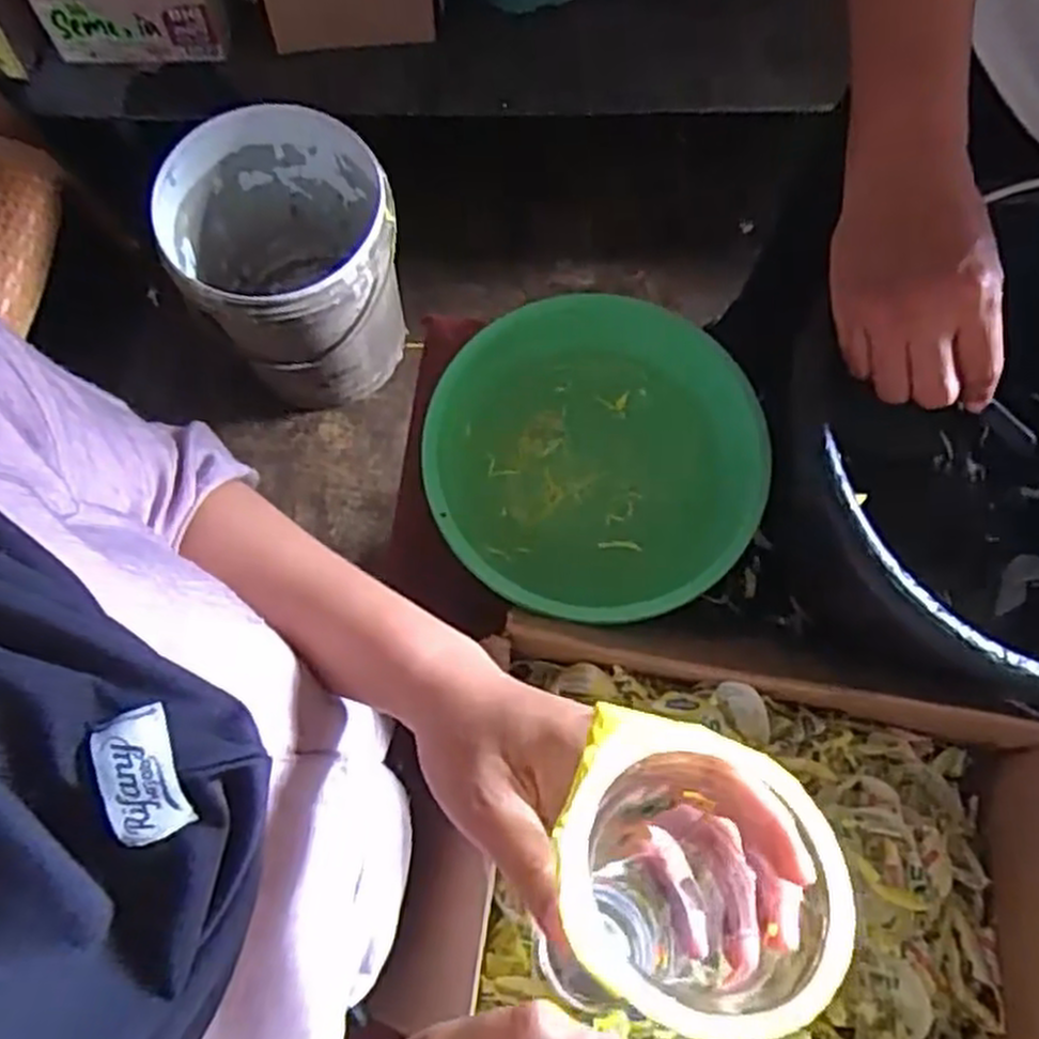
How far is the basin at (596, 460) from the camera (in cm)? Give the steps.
Edge pixels: (421, 458), (772, 458)
Actual size ≈ 25.4 cm
Size in pixels = 772 - 421 = 351 px
Focal length ≈ 840 px
Depth = focal length · actual size / size in pixels = 840 · 25.4 / 351 = 60.8 cm
